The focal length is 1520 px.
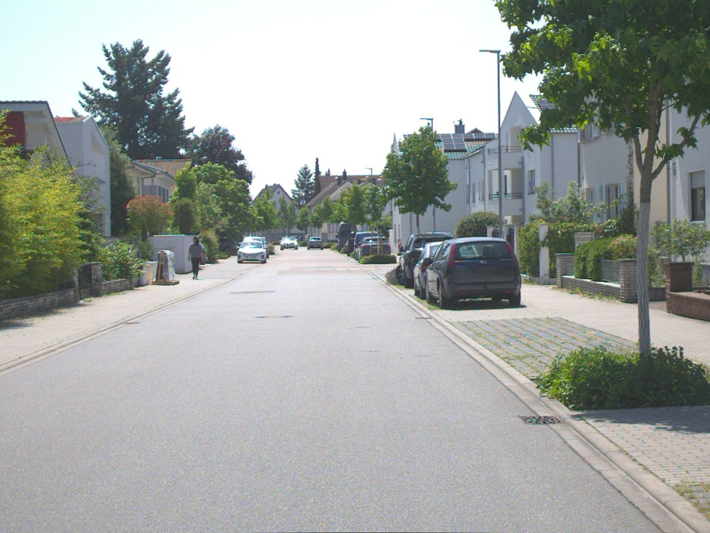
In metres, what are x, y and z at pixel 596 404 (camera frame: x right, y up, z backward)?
(2.12, -1.20, -13.36)

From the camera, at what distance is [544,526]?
805 centimetres

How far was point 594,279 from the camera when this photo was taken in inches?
1498

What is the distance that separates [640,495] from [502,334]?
13754mm

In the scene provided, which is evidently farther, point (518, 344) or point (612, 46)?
point (518, 344)

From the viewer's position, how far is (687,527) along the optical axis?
7.89m

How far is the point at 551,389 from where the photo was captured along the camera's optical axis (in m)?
14.6

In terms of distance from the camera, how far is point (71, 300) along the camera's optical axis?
116ft

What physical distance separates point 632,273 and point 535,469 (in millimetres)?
23936

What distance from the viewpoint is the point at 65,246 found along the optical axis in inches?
1355

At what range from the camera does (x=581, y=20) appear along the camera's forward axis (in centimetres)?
1427

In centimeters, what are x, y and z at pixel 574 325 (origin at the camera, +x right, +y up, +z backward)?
(342, -92, -2363)

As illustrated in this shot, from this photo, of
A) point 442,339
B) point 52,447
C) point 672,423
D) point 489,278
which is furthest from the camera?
point 489,278

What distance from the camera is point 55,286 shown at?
34889 millimetres

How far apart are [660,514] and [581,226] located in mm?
37681

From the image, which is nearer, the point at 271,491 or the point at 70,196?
the point at 271,491

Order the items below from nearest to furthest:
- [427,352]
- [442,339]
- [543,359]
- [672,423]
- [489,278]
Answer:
[672,423] < [543,359] < [427,352] < [442,339] < [489,278]

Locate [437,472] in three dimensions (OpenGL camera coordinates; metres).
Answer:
(0.53, -1.32, -9.80)

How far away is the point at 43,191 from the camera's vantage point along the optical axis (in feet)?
108

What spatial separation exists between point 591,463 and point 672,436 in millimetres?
1144

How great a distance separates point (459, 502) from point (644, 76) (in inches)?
262

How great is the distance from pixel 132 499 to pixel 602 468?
3126mm

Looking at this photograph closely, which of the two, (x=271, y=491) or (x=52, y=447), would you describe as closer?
(x=271, y=491)
